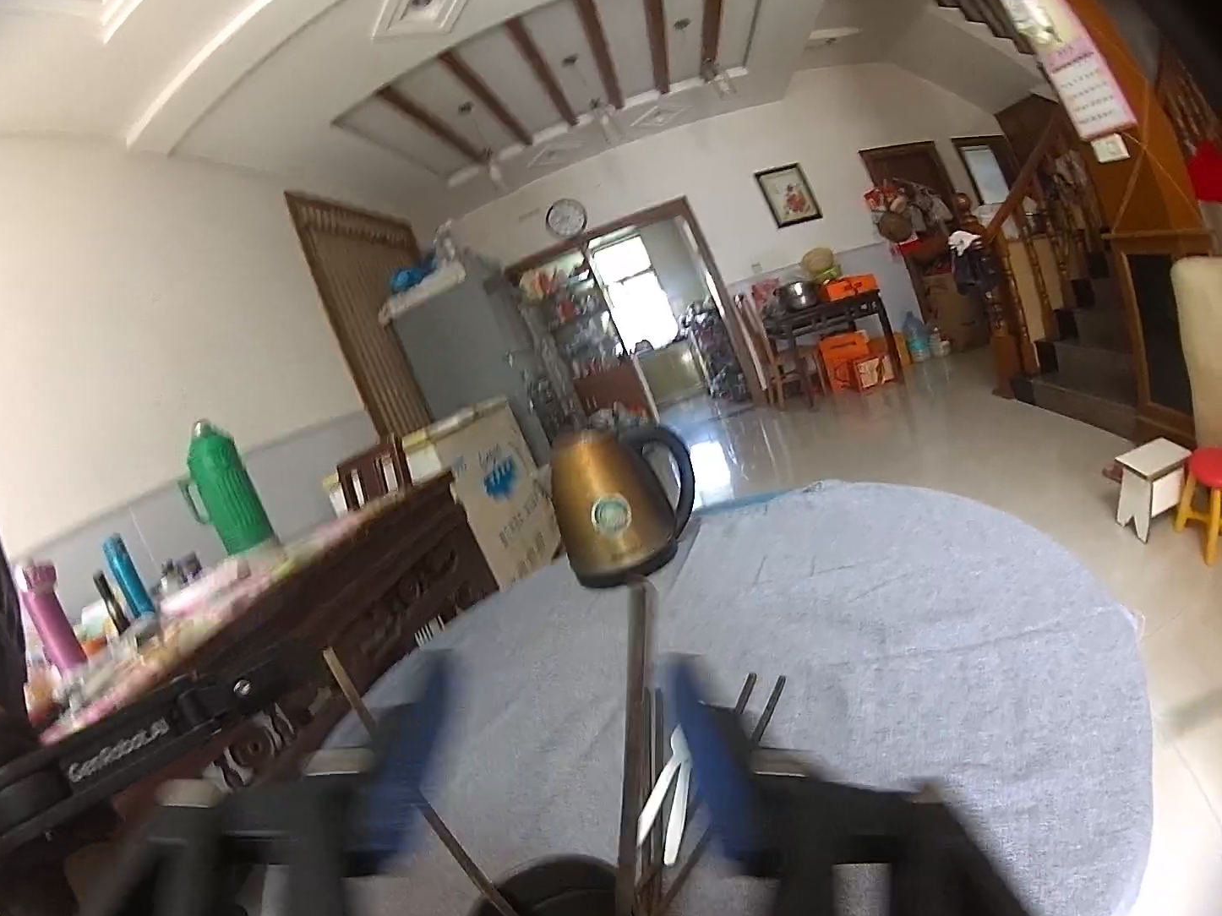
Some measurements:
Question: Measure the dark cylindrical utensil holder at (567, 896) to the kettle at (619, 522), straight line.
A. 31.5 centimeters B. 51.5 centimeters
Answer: B

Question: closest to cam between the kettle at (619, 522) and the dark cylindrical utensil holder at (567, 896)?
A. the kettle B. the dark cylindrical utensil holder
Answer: B

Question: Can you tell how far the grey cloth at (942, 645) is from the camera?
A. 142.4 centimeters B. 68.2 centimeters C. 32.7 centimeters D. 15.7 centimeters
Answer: C

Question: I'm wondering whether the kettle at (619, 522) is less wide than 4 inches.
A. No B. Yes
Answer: A

